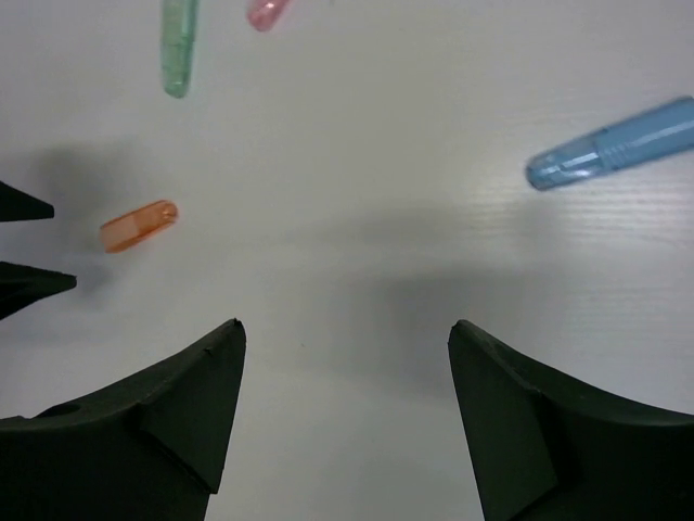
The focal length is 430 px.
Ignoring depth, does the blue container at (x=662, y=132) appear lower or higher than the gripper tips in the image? Higher.
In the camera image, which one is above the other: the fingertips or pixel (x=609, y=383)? The fingertips.
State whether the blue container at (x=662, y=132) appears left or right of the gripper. Right.
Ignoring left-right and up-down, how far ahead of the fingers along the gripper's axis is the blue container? Roughly 10.9 centimeters.
